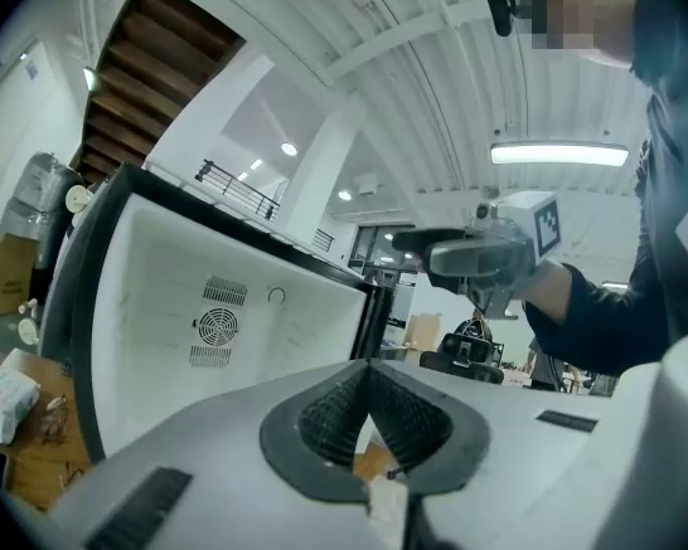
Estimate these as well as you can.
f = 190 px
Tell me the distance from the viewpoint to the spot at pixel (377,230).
About 217 inches
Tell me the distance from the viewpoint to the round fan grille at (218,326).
About 14 inches
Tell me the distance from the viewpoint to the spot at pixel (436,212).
About 110 inches
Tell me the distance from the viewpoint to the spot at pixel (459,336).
About 40 inches
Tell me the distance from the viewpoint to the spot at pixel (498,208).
About 7 inches
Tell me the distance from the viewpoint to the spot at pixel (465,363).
About 36 inches
